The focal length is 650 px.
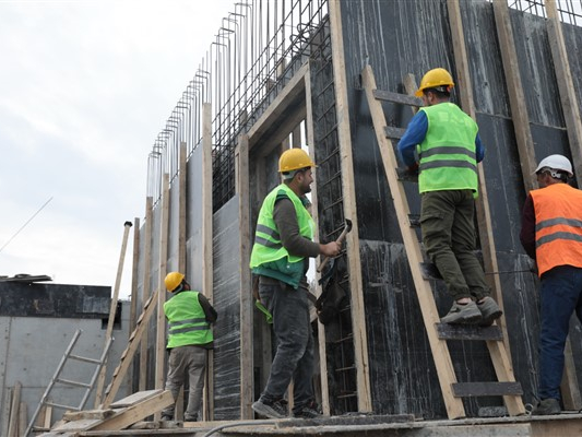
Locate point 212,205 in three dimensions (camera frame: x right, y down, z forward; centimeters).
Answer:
(-101, -16, 838)

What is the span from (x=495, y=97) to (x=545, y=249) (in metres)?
2.39

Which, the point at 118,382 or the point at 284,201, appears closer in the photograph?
the point at 284,201

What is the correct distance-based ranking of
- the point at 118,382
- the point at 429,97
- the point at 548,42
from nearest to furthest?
the point at 429,97 → the point at 548,42 → the point at 118,382

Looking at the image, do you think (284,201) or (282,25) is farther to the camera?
(282,25)

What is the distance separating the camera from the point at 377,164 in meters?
5.23

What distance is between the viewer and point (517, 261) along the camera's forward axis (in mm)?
5455

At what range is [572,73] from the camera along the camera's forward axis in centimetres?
644

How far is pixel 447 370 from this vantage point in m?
3.73

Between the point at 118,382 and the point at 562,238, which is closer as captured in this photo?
the point at 562,238

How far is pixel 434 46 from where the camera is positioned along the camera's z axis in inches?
231

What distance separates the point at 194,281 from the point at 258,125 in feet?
7.52

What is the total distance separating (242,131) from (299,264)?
429cm

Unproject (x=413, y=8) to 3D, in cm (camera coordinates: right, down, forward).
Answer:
(111, -190, 591)

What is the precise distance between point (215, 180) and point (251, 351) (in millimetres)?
2962

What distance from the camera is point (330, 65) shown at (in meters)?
5.60

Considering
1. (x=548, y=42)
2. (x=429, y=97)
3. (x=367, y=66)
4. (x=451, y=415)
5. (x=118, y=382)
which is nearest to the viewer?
(x=451, y=415)

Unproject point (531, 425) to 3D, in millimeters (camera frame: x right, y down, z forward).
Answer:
(977, 842, 2663)

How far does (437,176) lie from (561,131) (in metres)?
2.66

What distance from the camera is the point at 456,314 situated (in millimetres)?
3761

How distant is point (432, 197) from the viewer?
4.07 meters

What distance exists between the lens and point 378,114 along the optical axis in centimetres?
494

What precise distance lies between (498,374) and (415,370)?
37.9 inches
